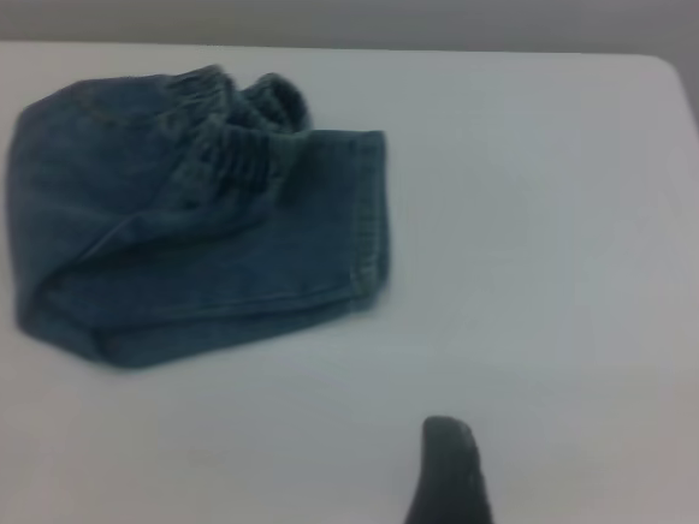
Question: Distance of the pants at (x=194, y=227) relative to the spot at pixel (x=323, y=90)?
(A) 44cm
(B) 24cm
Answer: (B)

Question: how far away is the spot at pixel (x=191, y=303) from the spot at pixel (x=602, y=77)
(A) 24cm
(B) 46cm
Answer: (B)

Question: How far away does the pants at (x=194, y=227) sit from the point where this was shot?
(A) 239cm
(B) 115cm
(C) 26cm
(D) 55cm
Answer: (D)

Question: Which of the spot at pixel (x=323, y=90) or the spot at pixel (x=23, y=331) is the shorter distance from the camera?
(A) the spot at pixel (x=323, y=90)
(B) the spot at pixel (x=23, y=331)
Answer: (B)

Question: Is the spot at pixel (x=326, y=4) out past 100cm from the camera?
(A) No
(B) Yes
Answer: (A)

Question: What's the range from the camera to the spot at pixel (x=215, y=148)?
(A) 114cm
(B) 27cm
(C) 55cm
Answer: (C)

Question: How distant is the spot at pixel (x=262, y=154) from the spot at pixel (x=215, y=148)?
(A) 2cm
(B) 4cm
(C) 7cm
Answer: (B)

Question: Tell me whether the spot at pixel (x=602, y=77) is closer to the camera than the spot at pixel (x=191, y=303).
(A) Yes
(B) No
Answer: (B)

